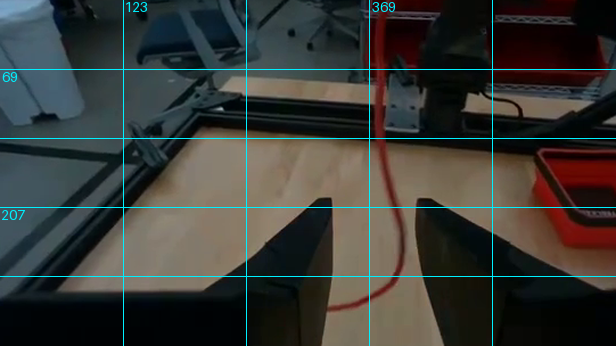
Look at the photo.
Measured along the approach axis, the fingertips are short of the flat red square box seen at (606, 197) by 0.284 m.
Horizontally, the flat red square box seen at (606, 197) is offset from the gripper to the right.
